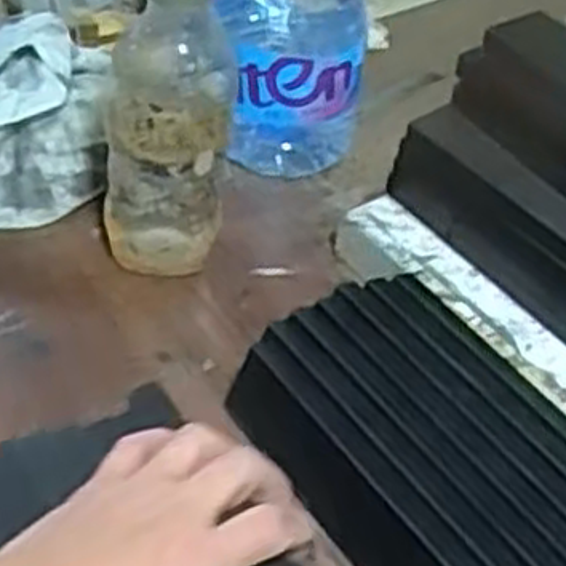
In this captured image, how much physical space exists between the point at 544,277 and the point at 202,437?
0.218 meters

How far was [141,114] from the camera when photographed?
2.007ft

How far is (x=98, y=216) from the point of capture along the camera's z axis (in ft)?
2.399

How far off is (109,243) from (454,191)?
0.216m

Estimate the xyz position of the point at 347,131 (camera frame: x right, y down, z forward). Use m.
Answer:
(0.045, -0.105, 0.777)

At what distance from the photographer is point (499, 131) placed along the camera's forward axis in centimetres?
59.7

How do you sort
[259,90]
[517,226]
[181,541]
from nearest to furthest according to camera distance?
[181,541]
[517,226]
[259,90]

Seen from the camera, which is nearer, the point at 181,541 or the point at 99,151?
the point at 181,541

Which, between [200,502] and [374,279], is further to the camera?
[374,279]

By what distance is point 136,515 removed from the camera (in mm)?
493

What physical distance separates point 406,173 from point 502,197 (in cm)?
8.3

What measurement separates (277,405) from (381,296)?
0.090 meters

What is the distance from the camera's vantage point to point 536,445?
0.579 metres

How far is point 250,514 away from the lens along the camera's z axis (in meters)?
0.500

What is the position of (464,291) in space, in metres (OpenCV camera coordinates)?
(0.105, 0.005, 0.656)

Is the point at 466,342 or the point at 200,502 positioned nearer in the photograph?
the point at 200,502

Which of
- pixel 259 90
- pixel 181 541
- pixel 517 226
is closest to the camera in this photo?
pixel 181 541

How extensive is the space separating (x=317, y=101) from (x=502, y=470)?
0.273 m

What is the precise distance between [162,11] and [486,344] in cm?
25.3

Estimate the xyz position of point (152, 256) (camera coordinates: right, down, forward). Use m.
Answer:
(-0.079, -0.017, 0.689)

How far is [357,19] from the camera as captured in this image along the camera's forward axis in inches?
26.97

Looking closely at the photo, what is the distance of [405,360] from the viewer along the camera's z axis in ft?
2.001

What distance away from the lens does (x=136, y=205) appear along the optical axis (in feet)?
2.142
